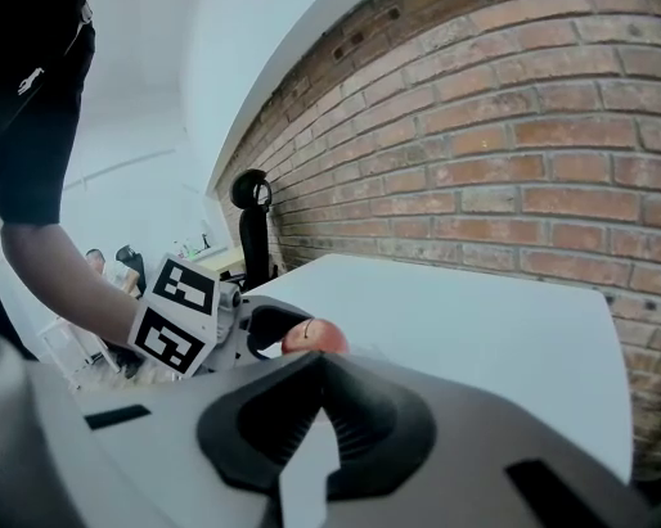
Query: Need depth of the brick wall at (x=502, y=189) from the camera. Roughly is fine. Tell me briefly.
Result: From where the picture was taken, the brick wall at (x=502, y=189) is about 0.27m away.
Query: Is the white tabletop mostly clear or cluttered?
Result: Mostly clear
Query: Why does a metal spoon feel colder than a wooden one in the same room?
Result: Metal conducts heat away from your hand faster than wood does.
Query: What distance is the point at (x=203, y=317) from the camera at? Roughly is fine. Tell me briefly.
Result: The camera sees the point at (x=203, y=317) at a depth of 0.14m.
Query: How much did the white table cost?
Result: Can't tell from the photo
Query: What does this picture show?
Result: A reddish apple is by a gripper with black-and-white square markers at a white table beside a brick wall, with another gripper's black jaws in the foreground.
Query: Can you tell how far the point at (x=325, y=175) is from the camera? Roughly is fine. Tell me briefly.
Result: Measured from the camera, the point at (x=325, y=175) is 0.61m away.
